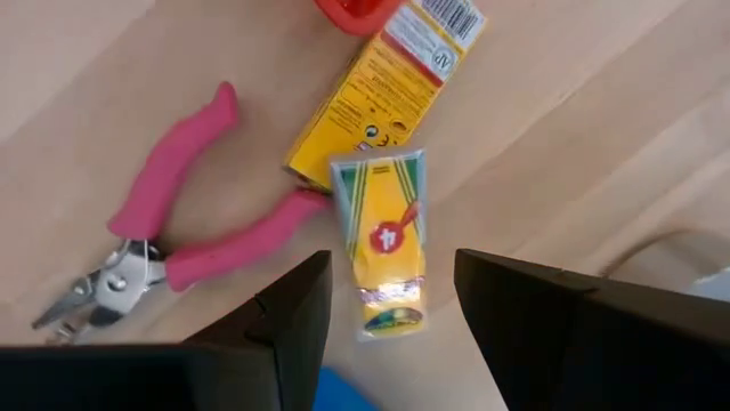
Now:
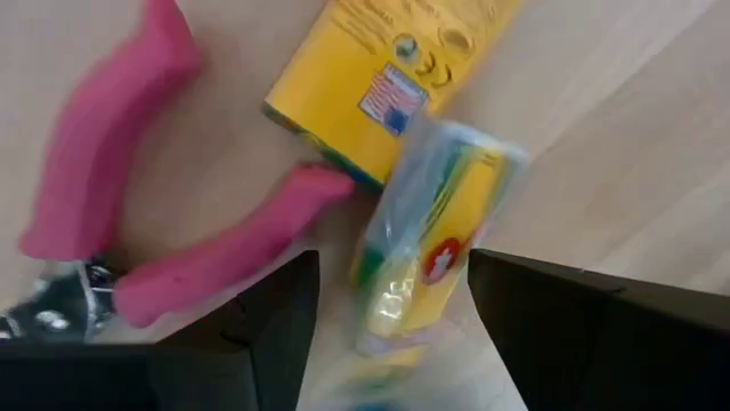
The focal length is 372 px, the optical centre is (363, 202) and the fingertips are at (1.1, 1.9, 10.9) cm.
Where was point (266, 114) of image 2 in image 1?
[286, 170]
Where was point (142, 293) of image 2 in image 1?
[182, 267]
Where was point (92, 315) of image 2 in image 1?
[146, 281]
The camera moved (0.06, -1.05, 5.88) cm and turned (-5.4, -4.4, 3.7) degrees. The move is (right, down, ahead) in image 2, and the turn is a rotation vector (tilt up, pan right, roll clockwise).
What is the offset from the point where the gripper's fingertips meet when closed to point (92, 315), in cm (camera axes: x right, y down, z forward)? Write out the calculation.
Same point in image 1: (146, 281)
Lens distortion: small
Corrected for the turn = (146, 281) rotated by (5.4, 4.4, -3.7) degrees = (190, 255)
Parallax in x = 190 - 92 = 98 px
Pixels from centre = 190 - 363 = -173 px
Depth = (focal length * move right - pixels from centre * move ahead) / parallax = (372 * 0.06 - (-173) * 5.88) / 98 = (22.32 - (-1017.24)) / 98 = 1039.56 / 98 = 10.6 cm
Right of the camera = (x - centre x) * depth / focal length = (92 - 363) * 10.6 / 372 = -7.7 cm
Down from the camera = (y - centre y) * depth / focal length = (315 - 202) * 10.6 / 372 = 3.2 cm
From the fingertips = (right, down, depth) - fingertips = (-7.7, 3.2, 10.6) - (1.1, 1.9, 10.9) = (-8.8, 1.3, -0.3) cm
Would closing now pinch that exact spot? no
